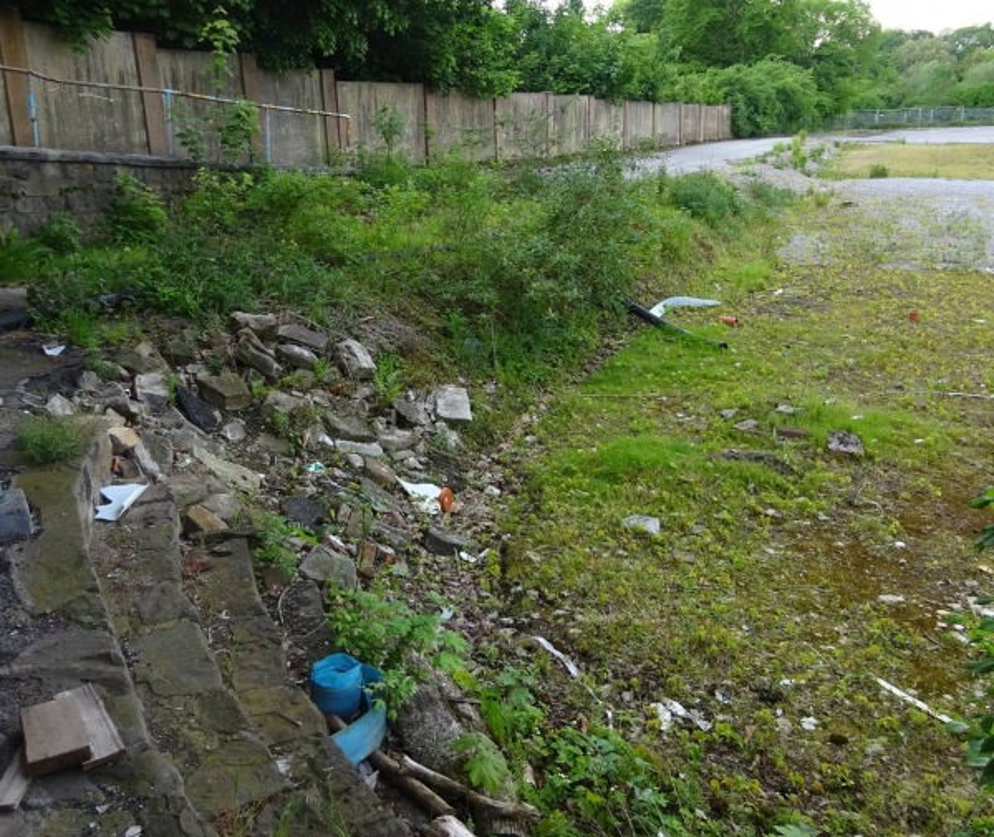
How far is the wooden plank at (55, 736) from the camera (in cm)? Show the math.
Edge pixels: (44, 701), (61, 770)
Real size ≈ 16.8 cm
Apparent size = √((61 − 44)² + (770 − 701)²) = 71 px
Focal length ≈ 840 px
Depth = focal length × real size / apparent size = 840 × 16.8 / 71 = 198.8 cm
